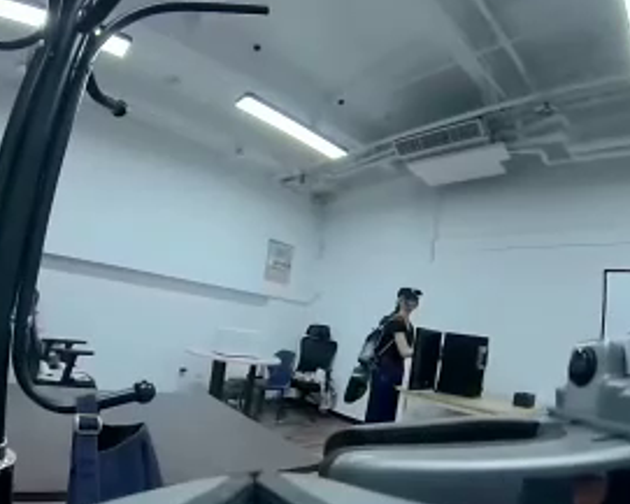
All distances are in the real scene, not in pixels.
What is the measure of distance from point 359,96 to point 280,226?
192.4cm

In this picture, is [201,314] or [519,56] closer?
[519,56]

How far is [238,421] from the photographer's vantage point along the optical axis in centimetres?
118.1

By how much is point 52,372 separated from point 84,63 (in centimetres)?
266.7

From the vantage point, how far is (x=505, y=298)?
3.299 m

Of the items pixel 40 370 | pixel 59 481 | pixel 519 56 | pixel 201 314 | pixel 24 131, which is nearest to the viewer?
pixel 24 131

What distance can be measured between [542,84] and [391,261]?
2420 millimetres

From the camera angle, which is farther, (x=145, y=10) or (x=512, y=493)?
(x=145, y=10)

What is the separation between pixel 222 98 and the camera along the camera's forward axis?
3449mm

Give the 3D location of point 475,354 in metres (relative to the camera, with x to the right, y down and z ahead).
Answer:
(1.256, 0.757, 2.598)

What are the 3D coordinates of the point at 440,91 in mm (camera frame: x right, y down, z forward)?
(1216, -1524, 3257)

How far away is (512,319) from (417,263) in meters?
1.203

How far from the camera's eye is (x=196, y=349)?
3.572 m

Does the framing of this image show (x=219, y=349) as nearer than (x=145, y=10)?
No

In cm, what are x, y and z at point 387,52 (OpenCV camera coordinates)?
(65.2, -170.3, 288.2)

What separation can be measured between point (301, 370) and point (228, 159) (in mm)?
2821

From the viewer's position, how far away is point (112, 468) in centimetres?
22.3

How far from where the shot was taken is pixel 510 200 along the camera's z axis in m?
3.509

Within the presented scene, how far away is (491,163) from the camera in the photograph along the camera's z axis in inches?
129.84

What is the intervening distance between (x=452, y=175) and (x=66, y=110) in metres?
3.803

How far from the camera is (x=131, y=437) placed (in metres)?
0.254

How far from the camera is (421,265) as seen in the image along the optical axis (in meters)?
3.981

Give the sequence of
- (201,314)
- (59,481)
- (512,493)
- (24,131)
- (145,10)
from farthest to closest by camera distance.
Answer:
(201,314) > (59,481) > (145,10) > (24,131) > (512,493)
